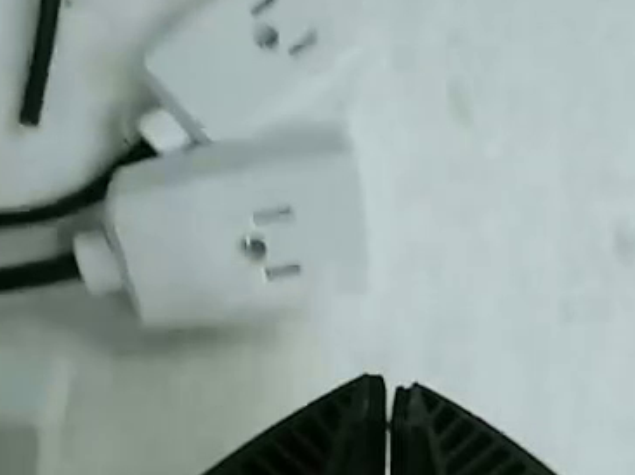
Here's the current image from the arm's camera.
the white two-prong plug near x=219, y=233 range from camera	14.1cm
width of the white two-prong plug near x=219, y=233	3.4cm
